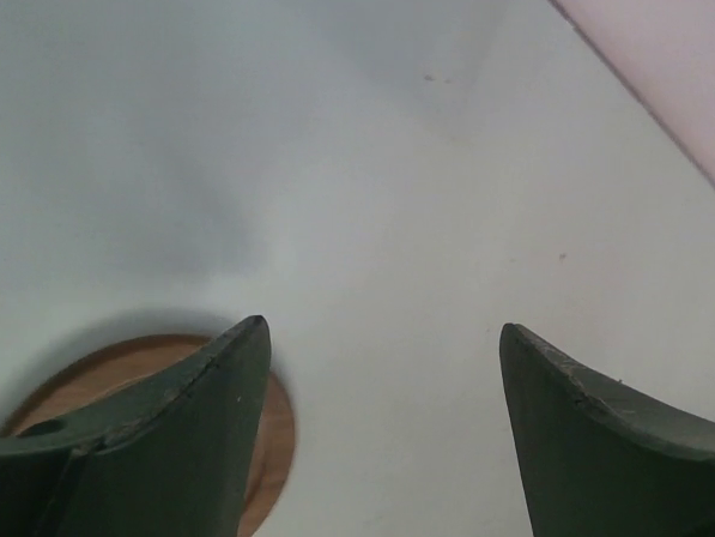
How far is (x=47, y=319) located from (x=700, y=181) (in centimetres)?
33.5

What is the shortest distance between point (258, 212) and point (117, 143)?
0.138 ft

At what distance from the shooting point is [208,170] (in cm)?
14.9

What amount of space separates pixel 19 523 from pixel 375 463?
171mm

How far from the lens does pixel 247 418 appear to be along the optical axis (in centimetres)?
13.6

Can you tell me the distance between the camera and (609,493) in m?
0.07

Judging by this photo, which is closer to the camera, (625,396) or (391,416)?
(625,396)

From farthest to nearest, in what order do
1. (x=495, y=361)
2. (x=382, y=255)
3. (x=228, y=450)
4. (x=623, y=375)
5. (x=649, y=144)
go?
(x=623, y=375), (x=649, y=144), (x=495, y=361), (x=382, y=255), (x=228, y=450)

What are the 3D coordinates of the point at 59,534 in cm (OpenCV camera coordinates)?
(-3.5, 3.1, 6.2)

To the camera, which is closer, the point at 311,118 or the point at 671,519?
the point at 671,519

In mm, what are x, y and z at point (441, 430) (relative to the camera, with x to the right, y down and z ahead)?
(38, 73, 231)

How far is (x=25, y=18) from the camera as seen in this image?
4.72 inches

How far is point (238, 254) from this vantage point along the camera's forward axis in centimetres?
16.0

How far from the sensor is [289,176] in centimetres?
16.2

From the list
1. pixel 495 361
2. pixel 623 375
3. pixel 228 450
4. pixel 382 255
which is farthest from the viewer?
pixel 623 375

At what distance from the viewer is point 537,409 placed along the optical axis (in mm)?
108

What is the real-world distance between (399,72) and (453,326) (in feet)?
0.34

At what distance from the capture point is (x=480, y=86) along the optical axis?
19.2 centimetres

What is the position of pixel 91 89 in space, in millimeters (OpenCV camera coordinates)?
(-65, -44, 130)

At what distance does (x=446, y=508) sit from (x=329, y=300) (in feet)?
0.45

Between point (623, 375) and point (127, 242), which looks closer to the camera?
point (127, 242)

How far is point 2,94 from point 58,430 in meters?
0.09

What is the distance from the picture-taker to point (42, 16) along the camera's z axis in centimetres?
12.2
